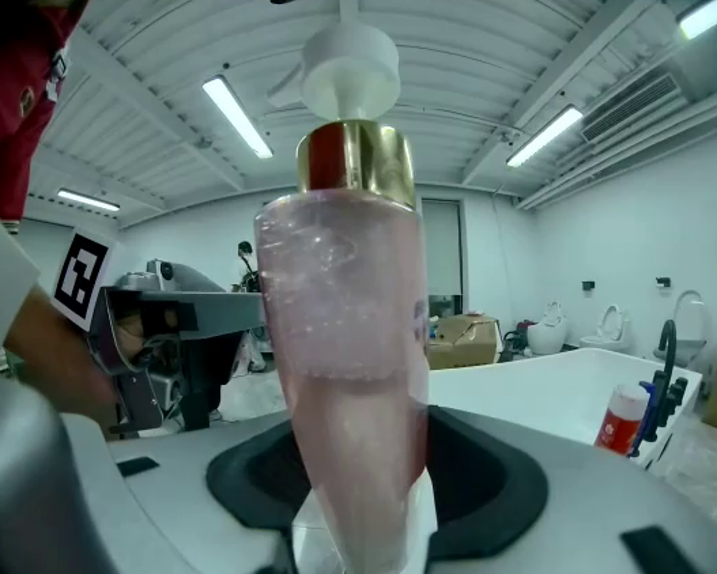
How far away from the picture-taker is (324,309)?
0.215 feet

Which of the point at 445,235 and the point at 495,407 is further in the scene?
the point at 445,235

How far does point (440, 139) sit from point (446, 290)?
2.393 m

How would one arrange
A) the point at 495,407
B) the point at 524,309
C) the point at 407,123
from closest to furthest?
the point at 495,407
the point at 407,123
the point at 524,309

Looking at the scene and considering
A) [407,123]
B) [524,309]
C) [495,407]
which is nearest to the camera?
[495,407]

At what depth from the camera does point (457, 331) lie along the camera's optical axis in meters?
1.881

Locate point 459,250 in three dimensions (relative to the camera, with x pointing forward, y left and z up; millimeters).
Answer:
(3472, -1815, 682)

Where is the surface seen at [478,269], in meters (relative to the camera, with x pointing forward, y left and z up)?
(3.222, -2.059, 0.326)

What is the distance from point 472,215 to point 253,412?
164.00 inches

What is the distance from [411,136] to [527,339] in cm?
351.7

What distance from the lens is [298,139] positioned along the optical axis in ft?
7.978

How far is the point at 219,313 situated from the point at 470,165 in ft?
12.301

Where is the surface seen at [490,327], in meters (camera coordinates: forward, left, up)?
(1.765, -1.300, -0.380)

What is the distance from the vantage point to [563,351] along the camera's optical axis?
229.3 centimetres

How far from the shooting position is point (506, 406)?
541mm

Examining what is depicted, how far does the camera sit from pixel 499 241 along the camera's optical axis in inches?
127.22

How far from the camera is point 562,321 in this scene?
224.8 centimetres

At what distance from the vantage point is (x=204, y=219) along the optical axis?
3.497m

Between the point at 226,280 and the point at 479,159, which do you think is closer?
the point at 479,159

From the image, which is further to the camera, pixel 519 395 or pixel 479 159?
pixel 479 159

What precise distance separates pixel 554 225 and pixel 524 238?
618mm

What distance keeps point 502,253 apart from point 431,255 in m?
1.328

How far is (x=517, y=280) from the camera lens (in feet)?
10.299
